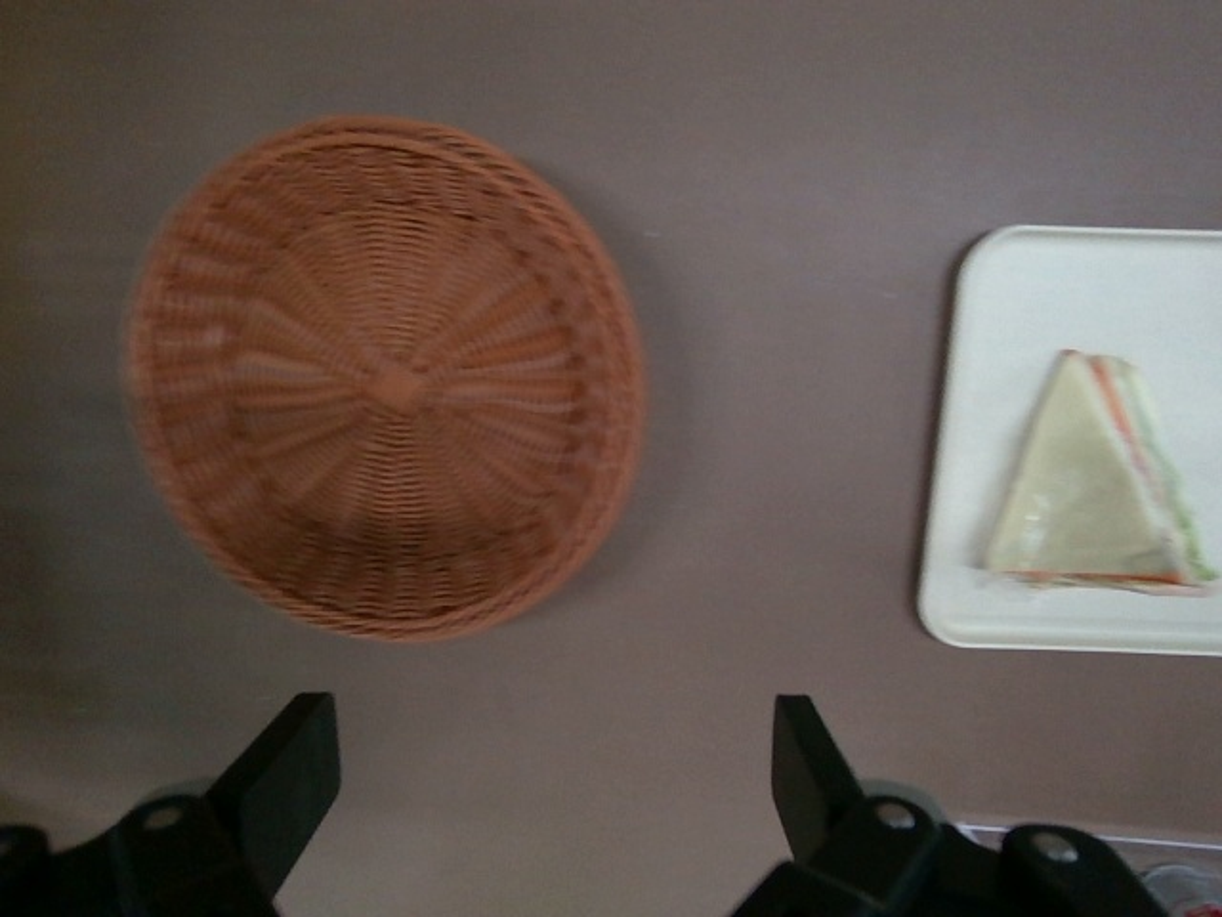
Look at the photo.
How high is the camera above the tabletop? The camera is at 46.2 cm.
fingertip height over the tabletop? The drop is 31.4 cm.
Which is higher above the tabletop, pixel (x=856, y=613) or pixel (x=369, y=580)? Pixel (x=369, y=580) is higher.
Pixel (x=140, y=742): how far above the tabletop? It's 0.0 cm up.
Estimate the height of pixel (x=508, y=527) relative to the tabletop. It's 2.0 cm up.
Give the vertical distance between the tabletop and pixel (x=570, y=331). Its height is 2.2 cm.
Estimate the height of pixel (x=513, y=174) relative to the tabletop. It's 5.4 cm up.
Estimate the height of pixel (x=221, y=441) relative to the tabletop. It's 2.1 cm up.
